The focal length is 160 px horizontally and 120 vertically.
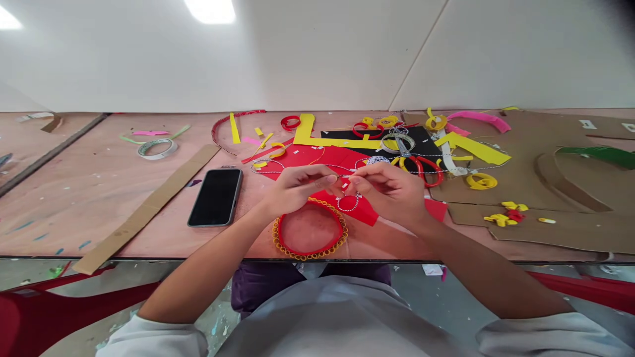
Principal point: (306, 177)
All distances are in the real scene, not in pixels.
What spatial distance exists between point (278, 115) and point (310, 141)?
19.4cm

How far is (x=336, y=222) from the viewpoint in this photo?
11.93 inches

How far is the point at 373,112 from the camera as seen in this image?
535 millimetres

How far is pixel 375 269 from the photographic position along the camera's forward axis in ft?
1.48

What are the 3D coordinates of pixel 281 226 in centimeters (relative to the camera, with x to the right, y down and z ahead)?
(-4.9, 12.5, 30.3)

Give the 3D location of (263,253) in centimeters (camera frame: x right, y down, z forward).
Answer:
(-7.7, 17.6, 27.5)

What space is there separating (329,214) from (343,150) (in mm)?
227

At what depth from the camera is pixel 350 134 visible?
46.4 centimetres

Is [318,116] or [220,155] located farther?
[318,116]

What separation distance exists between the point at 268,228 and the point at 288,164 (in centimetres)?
19.9

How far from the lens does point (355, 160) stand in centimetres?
39.9

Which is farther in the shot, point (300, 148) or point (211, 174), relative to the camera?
point (300, 148)

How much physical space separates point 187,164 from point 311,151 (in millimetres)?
322

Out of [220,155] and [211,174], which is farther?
[220,155]

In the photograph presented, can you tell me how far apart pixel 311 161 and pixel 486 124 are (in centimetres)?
56.3

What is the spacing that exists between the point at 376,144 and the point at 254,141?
34.4 cm

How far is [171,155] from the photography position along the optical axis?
423 millimetres

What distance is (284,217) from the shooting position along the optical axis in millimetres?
315

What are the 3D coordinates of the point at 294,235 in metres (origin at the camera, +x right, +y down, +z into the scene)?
(-0.024, 0.143, 0.291)

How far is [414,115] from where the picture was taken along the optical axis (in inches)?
21.03

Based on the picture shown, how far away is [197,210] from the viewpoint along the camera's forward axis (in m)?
0.31
